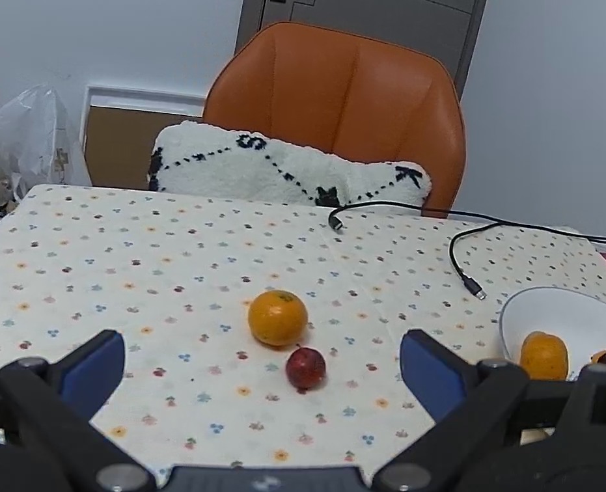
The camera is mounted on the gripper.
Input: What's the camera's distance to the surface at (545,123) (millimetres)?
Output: ~1303 millimetres.
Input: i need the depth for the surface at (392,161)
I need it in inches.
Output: ~32.3 inches.
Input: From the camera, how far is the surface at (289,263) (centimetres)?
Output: ~41.4 centimetres.
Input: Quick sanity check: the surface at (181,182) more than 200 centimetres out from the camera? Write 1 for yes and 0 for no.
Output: 0
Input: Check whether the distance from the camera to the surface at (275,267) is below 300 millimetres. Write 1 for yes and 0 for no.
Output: 0
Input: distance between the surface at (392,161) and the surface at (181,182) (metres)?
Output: ~0.358 metres.
